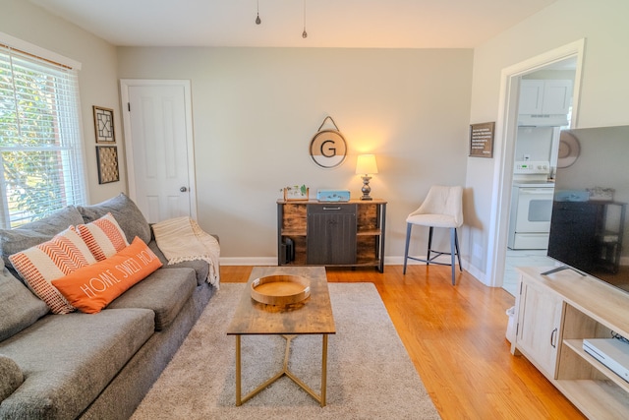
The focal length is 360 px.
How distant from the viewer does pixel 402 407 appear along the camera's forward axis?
1960 mm

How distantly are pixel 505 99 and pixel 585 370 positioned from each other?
7.90ft

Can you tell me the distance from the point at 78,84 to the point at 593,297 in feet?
13.8

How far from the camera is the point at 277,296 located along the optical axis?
2.07 metres

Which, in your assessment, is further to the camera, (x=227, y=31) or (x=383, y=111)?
(x=383, y=111)

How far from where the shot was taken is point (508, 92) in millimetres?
3432

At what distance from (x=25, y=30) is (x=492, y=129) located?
13.4 feet

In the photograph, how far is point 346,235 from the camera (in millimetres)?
4043

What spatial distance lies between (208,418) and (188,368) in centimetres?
51

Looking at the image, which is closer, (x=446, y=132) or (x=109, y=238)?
(x=109, y=238)

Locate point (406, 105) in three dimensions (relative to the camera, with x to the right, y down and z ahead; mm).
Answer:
(1052, -1193, 4172)

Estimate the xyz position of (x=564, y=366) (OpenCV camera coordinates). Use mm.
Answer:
(1428, 892, 2080)

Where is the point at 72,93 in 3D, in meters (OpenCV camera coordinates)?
(-2.15, -1.03, 3.23)

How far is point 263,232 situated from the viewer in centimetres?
436

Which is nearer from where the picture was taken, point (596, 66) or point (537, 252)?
point (596, 66)

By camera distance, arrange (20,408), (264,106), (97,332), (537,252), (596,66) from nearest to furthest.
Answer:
(20,408)
(97,332)
(596,66)
(264,106)
(537,252)

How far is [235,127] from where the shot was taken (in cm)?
417

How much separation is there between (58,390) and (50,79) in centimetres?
266

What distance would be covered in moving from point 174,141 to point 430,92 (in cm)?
298

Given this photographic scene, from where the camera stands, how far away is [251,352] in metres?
2.48

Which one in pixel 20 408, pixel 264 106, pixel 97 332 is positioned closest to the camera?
pixel 20 408

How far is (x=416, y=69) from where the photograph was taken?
4105mm

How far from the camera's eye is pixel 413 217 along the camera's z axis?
397 centimetres
